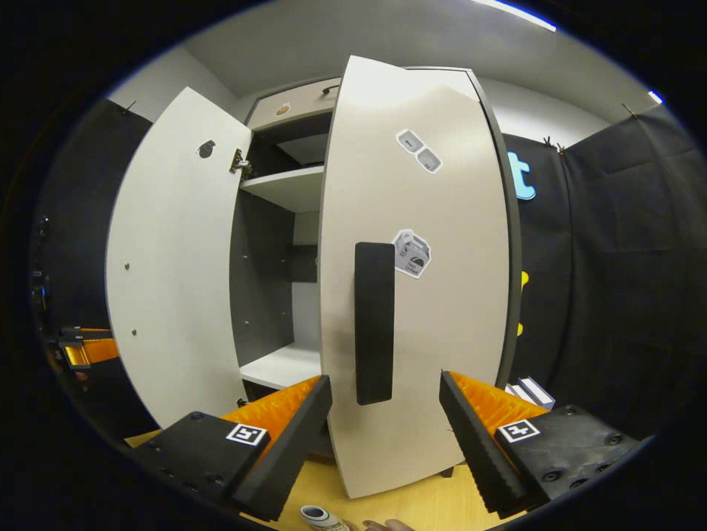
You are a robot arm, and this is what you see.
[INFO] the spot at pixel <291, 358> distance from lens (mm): 501
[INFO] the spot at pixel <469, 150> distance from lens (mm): 278
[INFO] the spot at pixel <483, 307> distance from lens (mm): 272
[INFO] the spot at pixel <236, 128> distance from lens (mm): 377
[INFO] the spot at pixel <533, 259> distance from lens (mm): 788
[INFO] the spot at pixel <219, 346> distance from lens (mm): 367
